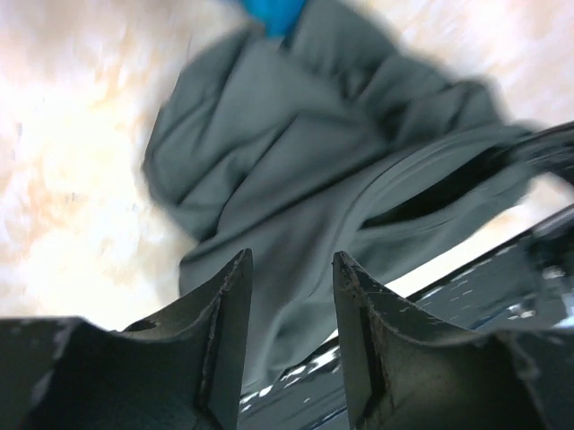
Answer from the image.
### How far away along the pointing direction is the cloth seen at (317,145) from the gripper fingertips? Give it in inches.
approximately 4.5 in

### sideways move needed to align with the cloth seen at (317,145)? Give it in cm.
1.6 cm right

